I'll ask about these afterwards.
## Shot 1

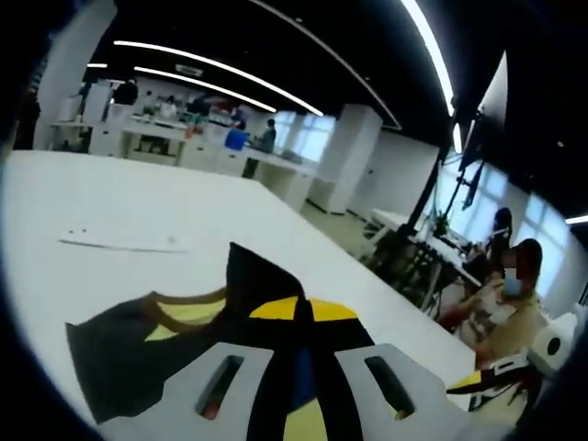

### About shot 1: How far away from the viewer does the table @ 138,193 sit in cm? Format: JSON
{"estimate_cm": 39}

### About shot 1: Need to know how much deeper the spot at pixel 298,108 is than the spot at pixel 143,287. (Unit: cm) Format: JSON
{"estimate_cm": 534}

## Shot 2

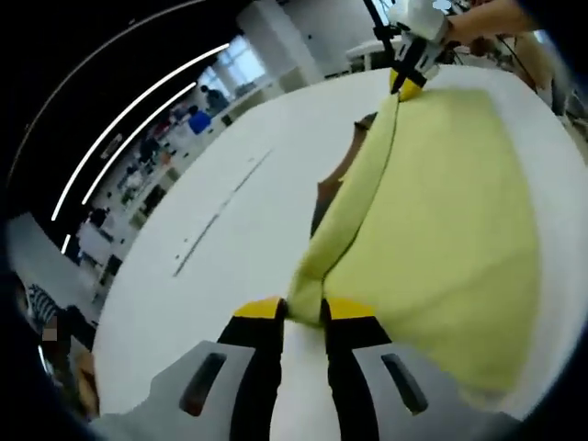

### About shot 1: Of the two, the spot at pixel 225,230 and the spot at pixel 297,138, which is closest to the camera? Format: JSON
{"estimate": "spot at pixel 225,230"}

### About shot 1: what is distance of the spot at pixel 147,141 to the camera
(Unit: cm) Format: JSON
{"estimate_cm": 317}

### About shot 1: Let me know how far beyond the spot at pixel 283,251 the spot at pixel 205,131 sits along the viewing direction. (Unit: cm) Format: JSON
{"estimate_cm": 158}

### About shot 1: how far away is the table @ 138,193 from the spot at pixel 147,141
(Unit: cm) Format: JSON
{"estimate_cm": 448}

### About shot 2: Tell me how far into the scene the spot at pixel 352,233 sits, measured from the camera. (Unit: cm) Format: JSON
{"estimate_cm": 15}

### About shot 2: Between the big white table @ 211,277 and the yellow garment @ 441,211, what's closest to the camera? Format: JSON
{"estimate": "yellow garment"}

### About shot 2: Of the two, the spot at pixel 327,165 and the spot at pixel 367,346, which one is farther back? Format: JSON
{"estimate": "spot at pixel 327,165"}

